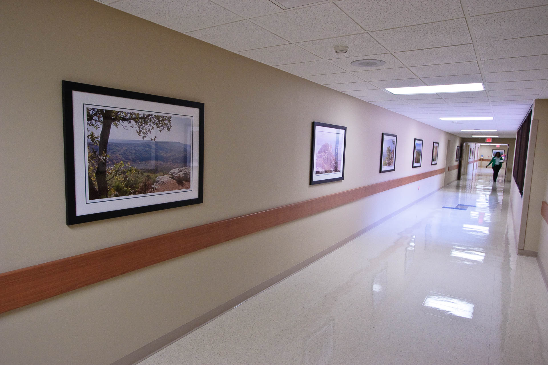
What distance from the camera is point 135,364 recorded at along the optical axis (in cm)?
244

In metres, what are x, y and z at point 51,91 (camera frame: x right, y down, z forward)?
(-1.30, -0.53, 1.87)

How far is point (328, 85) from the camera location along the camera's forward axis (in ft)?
14.6

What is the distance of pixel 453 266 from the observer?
467cm

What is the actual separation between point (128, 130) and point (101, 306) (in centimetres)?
124

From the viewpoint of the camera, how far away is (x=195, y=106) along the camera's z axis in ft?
8.80

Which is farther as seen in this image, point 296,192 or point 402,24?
point 296,192

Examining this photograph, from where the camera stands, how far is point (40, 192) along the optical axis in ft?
6.15

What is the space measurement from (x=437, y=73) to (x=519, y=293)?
113 inches

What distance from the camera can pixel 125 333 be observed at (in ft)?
7.72

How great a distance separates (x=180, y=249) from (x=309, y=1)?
2081mm

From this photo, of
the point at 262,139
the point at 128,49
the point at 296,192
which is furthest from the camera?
the point at 296,192

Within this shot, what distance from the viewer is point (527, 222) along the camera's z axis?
206 inches

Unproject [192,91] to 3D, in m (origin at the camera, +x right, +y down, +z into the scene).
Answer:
(-0.69, -0.77, 2.70)

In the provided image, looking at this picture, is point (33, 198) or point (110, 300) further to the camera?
point (110, 300)

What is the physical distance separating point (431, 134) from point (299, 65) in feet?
29.1

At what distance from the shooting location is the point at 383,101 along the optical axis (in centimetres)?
566

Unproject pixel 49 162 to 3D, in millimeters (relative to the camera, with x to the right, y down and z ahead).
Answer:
(-1335, -116, 1895)

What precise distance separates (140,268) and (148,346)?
2.21 ft

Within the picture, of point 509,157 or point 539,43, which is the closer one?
point 539,43

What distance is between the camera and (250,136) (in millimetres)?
3355

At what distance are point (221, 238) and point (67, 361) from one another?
1.45m

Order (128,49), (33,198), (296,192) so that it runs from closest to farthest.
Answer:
1. (33,198)
2. (128,49)
3. (296,192)
